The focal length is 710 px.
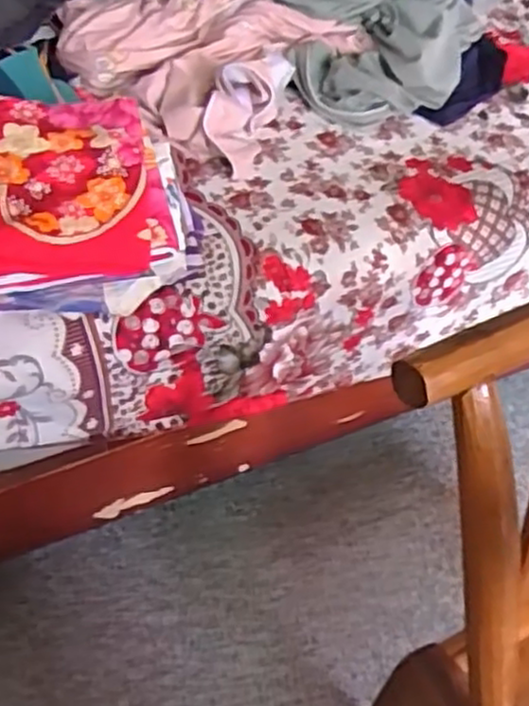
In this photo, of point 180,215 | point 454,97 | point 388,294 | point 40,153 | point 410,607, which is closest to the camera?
point 40,153

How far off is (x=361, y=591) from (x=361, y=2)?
73.7cm

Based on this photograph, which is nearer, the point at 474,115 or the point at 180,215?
the point at 180,215

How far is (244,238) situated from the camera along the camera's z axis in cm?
67.7

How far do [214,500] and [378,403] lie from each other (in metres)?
0.282

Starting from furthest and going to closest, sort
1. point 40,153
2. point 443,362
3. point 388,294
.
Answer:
point 388,294, point 40,153, point 443,362

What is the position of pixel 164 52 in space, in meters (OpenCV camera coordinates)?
(-0.113, -0.336, 0.780)

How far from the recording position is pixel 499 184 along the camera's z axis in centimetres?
78.3

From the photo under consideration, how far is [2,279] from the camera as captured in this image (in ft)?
1.778

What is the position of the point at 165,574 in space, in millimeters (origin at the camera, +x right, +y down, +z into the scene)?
(-134, 294, 950)

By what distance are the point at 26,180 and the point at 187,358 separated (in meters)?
0.213

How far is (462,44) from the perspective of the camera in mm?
875

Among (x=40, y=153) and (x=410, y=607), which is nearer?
(x=40, y=153)

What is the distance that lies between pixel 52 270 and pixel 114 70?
33.8 centimetres

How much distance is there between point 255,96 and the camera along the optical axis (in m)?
0.765

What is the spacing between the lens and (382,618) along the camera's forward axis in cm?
94.5

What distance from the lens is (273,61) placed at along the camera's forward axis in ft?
2.643

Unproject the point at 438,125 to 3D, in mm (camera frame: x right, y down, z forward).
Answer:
(204, -270, 848)

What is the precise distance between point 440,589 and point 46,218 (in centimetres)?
73.4

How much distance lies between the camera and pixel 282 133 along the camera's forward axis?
2.639 ft

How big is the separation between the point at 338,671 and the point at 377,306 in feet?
1.533

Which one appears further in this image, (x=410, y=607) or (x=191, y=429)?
(x=410, y=607)

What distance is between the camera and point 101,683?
85.5 centimetres
